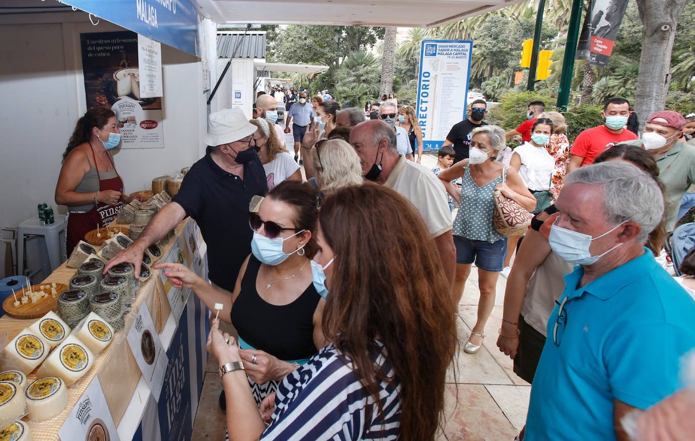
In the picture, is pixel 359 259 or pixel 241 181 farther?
pixel 241 181

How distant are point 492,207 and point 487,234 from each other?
24 centimetres

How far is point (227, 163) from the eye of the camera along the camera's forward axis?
3074mm

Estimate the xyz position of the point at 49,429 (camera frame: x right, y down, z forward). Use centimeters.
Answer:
(-90, 63, 132)

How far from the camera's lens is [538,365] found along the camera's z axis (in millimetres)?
1841

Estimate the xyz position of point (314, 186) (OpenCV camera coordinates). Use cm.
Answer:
(-29, -30, 391)

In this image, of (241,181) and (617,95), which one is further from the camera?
(617,95)

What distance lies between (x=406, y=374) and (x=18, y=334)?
1.56 meters

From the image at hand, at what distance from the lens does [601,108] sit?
12.7m

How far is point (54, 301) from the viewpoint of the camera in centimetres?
211

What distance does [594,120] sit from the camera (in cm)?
1161

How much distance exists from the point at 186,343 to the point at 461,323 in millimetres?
2967

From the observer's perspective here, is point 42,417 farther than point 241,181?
No

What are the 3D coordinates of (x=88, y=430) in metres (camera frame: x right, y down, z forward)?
(-0.87, 0.71, 1.47)

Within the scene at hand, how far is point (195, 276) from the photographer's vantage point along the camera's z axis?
2.42 meters

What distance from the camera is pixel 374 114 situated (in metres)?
11.3

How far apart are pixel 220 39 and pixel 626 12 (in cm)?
2489

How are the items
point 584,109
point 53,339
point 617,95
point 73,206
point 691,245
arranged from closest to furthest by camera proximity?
point 53,339 → point 691,245 → point 73,206 → point 584,109 → point 617,95

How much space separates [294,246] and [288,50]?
38586 millimetres

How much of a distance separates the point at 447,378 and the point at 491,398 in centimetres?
41

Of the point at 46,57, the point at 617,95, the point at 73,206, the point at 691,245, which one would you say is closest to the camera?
the point at 691,245

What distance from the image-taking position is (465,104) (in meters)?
8.16

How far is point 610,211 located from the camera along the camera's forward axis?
1.57 m
